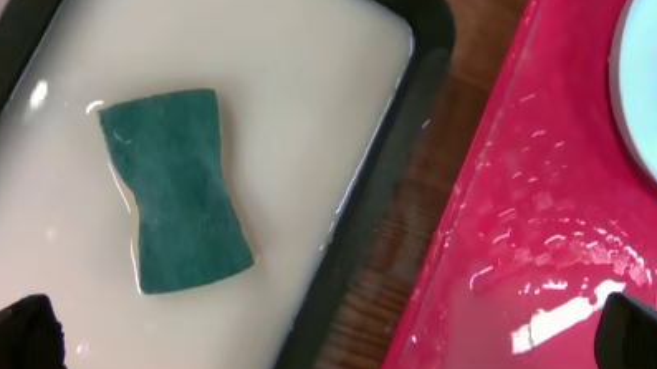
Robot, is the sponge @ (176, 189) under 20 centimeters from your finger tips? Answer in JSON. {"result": true}
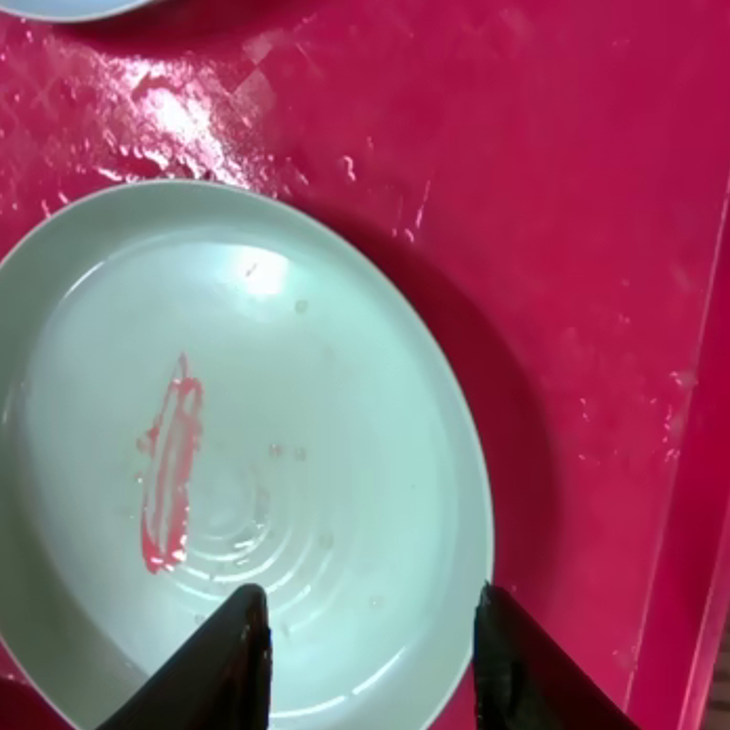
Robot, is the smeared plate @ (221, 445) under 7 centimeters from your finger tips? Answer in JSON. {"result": false}
